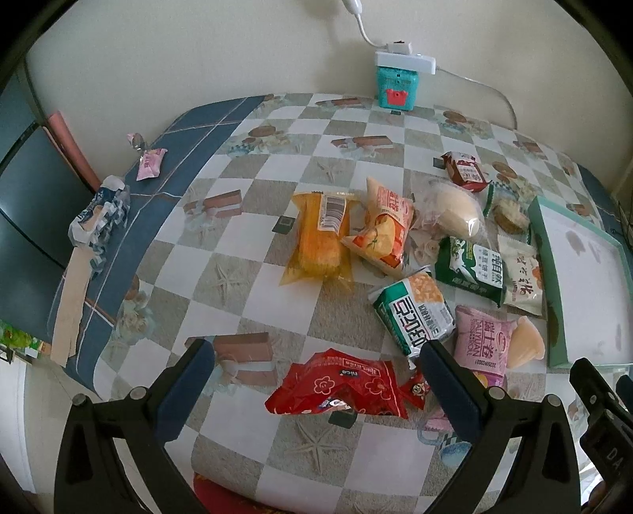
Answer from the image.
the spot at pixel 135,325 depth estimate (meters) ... 0.231
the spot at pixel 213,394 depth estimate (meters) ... 0.189
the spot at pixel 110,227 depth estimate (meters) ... 0.315
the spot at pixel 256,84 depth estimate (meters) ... 0.461
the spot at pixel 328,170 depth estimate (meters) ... 0.309
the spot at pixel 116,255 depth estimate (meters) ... 0.289
